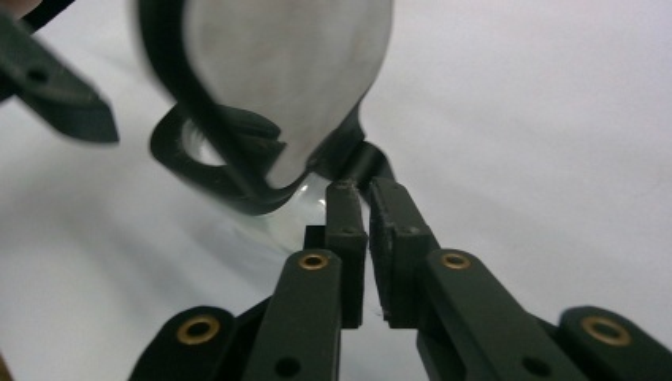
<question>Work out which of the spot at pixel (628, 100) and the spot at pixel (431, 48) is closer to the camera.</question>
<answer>spot at pixel (628, 100)</answer>
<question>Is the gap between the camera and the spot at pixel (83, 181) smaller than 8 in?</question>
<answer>no</answer>
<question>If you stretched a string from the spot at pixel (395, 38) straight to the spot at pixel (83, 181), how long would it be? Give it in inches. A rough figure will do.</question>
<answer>11</answer>
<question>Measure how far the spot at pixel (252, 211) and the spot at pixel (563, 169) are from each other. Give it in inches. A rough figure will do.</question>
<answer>6</answer>
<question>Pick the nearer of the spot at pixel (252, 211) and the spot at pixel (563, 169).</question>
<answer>spot at pixel (252, 211)</answer>
